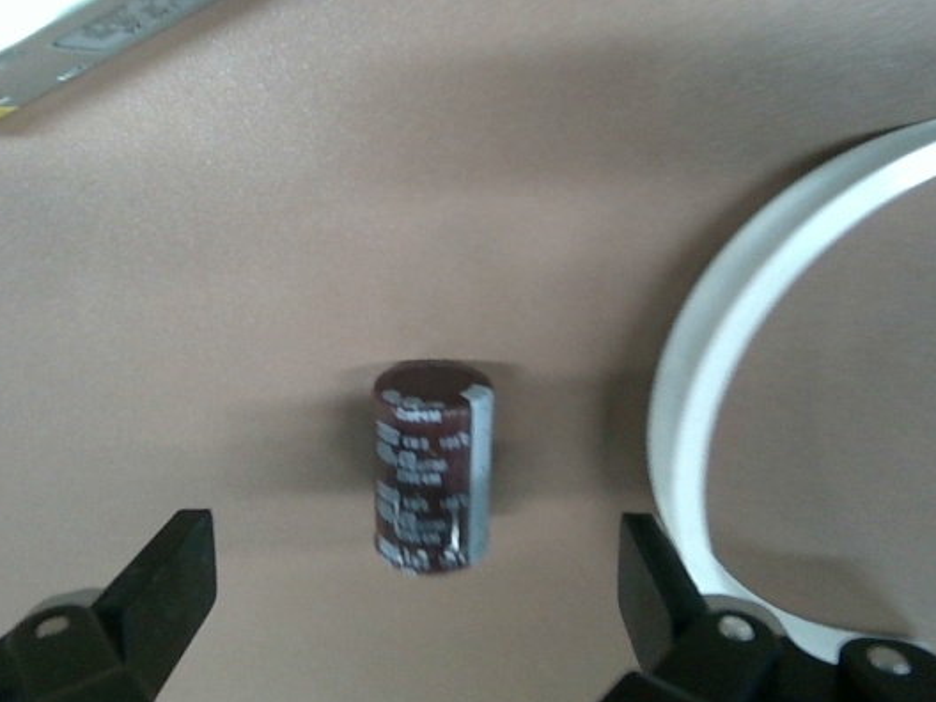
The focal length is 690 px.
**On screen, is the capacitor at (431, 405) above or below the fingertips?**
above

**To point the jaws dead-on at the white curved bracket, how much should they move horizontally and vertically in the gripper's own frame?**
8.4 centimeters right / 7.6 centimeters up

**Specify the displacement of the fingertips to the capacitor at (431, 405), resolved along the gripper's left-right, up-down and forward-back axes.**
0.4 centimeters right / 3.6 centimeters up / 0.3 centimeters back

